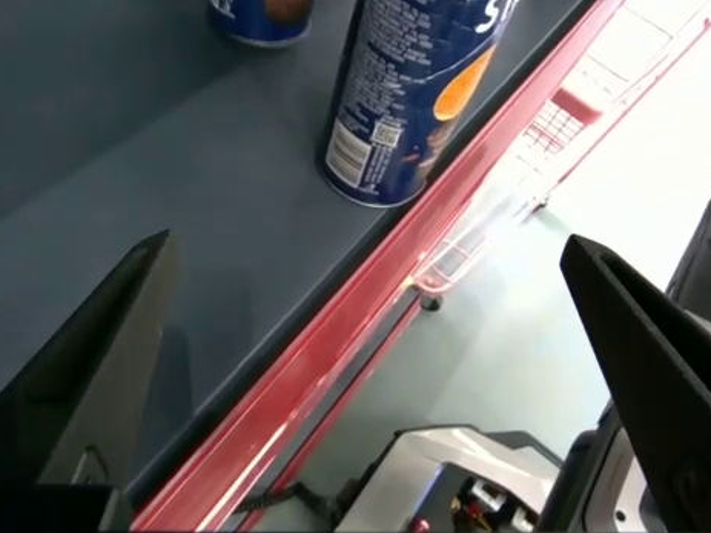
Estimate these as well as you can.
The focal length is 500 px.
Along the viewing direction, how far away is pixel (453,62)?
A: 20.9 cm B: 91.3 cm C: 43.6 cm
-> A
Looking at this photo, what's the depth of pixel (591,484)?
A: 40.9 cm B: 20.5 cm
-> A
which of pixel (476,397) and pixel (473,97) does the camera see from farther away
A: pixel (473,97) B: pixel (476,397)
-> B
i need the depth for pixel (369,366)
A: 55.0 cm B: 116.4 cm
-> B
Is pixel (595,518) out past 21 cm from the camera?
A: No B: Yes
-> B
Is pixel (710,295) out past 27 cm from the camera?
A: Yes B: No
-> A
